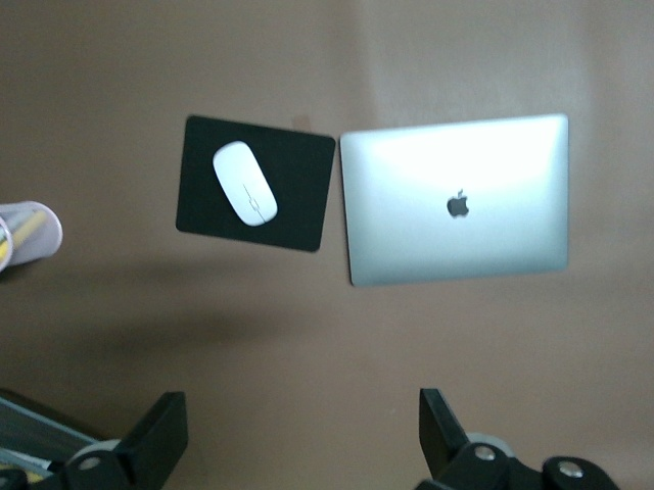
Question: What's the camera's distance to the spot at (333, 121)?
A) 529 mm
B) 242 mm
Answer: A

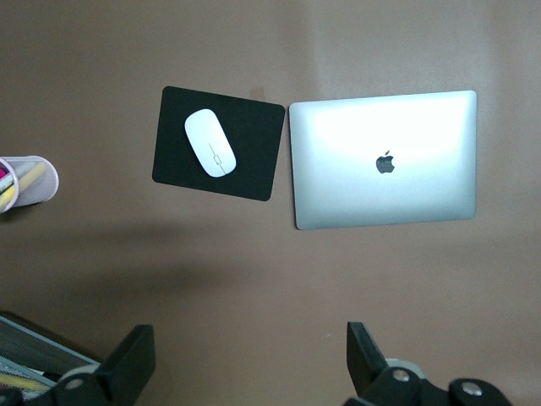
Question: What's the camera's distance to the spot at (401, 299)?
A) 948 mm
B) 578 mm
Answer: B

